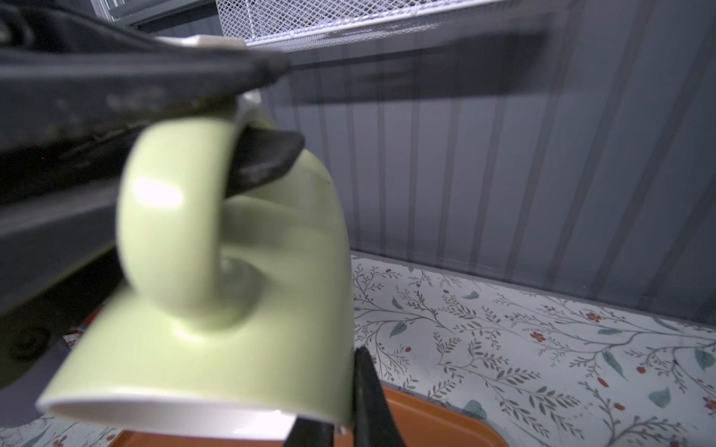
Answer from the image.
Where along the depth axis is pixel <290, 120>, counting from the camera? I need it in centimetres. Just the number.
49.5

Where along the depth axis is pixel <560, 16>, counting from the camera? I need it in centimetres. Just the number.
28.1

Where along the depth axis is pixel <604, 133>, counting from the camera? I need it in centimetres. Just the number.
30.1

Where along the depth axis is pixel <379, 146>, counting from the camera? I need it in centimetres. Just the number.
43.5

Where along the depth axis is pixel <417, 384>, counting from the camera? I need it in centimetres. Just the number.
29.6

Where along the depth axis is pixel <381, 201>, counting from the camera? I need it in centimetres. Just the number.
47.5

